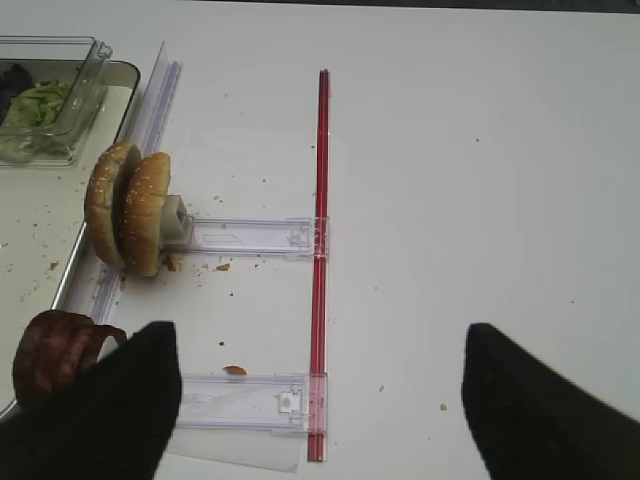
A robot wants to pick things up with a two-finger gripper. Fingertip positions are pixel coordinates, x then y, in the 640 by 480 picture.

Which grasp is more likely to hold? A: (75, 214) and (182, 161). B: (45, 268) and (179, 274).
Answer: A

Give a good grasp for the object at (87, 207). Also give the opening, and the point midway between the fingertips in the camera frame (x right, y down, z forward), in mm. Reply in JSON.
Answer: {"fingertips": [[76, 198], [194, 200]], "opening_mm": 83, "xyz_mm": [-134, -18, 350]}

